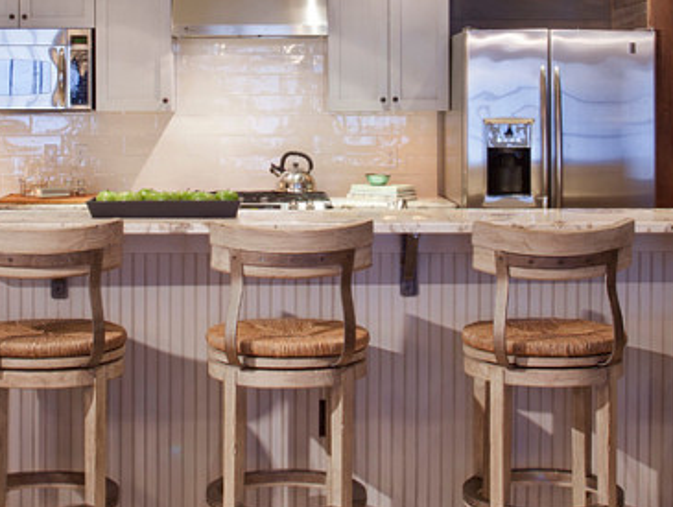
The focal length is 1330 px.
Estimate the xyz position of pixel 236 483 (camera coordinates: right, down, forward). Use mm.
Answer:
(-275, 636, 3712)

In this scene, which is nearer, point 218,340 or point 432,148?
point 218,340

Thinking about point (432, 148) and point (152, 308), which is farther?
point (432, 148)

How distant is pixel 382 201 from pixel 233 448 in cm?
244

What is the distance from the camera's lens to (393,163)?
7105mm

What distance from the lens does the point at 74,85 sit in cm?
668

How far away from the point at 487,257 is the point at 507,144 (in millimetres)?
2679

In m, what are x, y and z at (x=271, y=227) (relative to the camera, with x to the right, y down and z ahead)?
(-0.17, -0.07, 3.57)

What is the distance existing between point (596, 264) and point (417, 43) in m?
3.34

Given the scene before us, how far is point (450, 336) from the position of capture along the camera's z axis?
4.14 metres

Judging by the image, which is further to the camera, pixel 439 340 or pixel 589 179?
pixel 589 179

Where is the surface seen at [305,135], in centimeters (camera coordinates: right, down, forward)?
(-17, -63, 709)

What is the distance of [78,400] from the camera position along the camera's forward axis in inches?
161

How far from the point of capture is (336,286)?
410 centimetres

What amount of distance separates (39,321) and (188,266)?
0.50 m

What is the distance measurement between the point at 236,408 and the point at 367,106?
10.9 ft

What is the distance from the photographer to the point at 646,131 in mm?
6206

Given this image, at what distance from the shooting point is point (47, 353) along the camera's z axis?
11.7 feet

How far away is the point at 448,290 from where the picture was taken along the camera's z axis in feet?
13.5

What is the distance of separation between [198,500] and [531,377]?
3.90 feet

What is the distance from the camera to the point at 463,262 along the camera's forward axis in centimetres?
413
